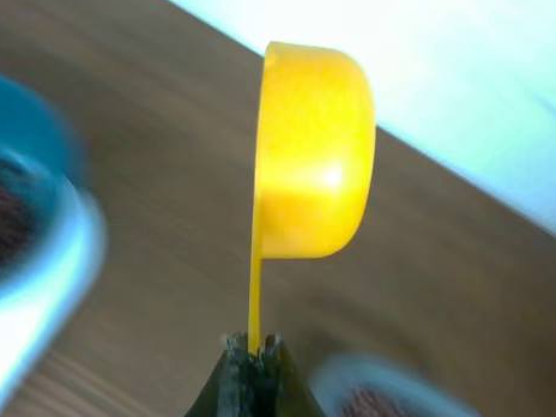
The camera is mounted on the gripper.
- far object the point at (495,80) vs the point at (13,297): point at (495,80)
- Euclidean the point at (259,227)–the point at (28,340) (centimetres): 26.1
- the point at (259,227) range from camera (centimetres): 10.3
